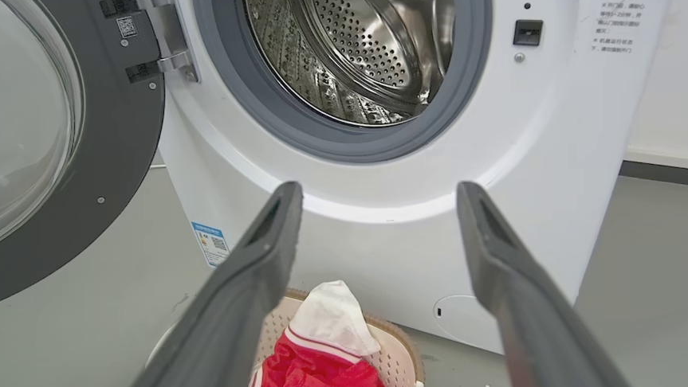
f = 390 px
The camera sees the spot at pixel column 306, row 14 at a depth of 82.1 cm.
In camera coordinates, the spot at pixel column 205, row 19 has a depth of 47.4 cm.
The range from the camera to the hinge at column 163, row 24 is 48.2 cm.
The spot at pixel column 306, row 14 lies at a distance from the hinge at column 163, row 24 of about 40.4 cm.
